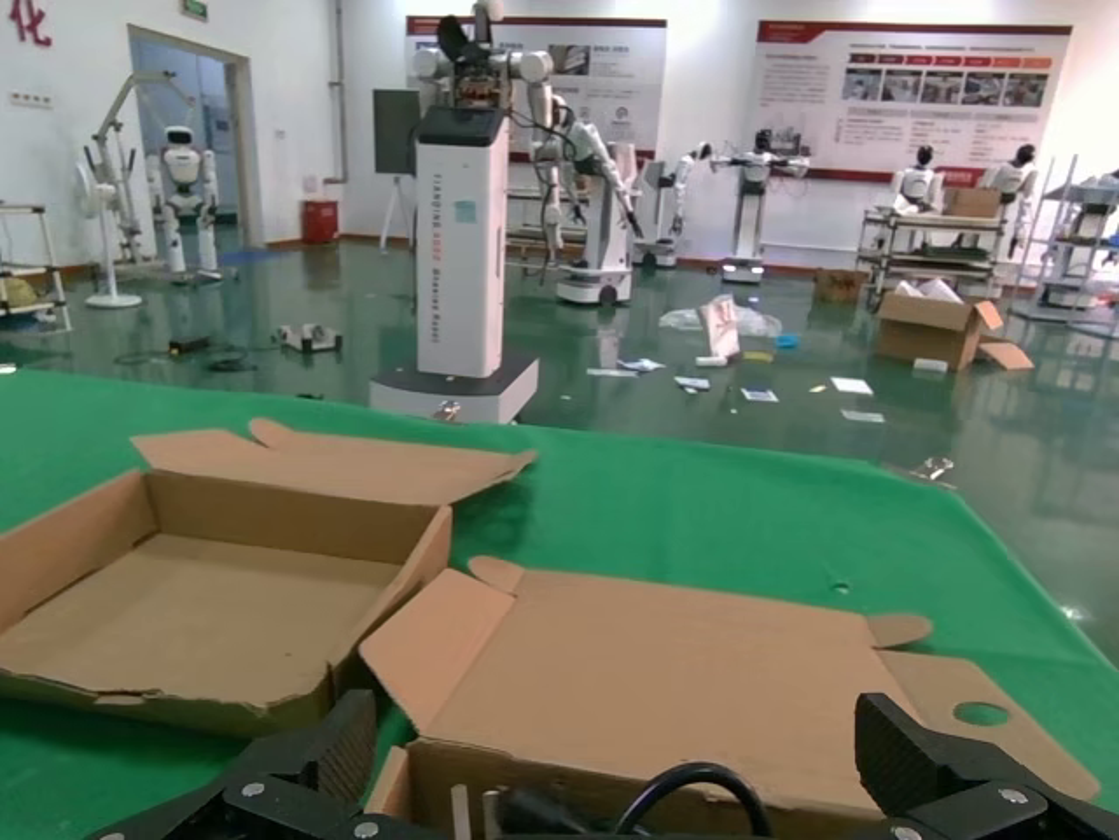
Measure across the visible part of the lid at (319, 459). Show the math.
Physical size: about 30.5 cm
Edge pixels: (135, 437), (501, 482)
Size in the image = sqrt((501 - 135)^2 + (482 - 437)^2) = 369 px
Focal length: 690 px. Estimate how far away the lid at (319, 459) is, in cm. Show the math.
Depth = focal length * physical size / size in the image = 690 * 30.5 / 369 = 57.0 cm
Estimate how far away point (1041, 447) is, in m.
3.154
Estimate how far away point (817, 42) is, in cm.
607.1
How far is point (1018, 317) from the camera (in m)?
5.877
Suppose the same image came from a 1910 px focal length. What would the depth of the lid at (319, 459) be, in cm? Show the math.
Depth = focal length * physical size / size in the image = 1910 * 30.5 / 369 = 157.9 cm
